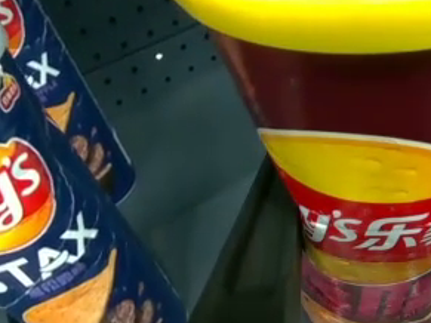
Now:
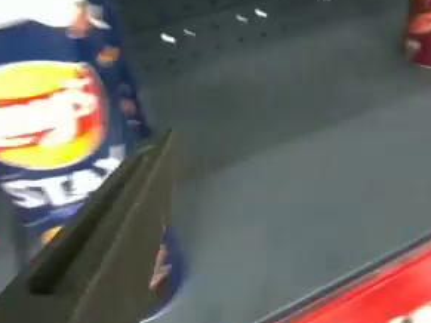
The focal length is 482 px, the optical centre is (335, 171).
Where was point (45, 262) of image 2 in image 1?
on the gripper
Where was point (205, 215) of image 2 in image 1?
[198, 253]
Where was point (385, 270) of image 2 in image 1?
hidden
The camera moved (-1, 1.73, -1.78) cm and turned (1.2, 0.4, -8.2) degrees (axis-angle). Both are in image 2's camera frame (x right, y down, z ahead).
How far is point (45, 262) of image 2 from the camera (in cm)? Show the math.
In image 1: it moves with the camera, so can't triangulate
Depth by eye: about 8.4 cm
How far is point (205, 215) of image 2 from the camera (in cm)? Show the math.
In image 1: (198, 253)
Lens distortion: small
Without the rotation = (198, 253) rotated by (-1.2, -0.4, 8.2) degrees = (183, 243)
Disparity in y = 243 - 215 = 28 px
Pixels from centre = 243 - 171 = 72 px
Depth = (focal length * move down - pixels from centre * move ahead) / disparity = (482 * 1.73 - 72 * (-1.78)) / 28 = (833.86 - (-128.16)) / 28 = 962.02 / 28 = 34.4 cm
